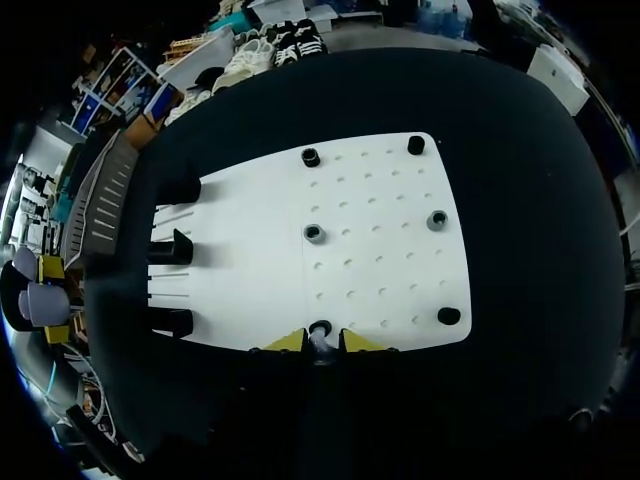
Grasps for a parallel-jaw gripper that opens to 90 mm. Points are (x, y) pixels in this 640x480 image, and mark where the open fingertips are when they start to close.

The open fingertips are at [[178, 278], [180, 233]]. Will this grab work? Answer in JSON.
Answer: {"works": true}

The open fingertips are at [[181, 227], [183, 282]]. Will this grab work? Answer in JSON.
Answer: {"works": true}

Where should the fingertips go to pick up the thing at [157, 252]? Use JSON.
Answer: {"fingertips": [[176, 286], [179, 226]]}

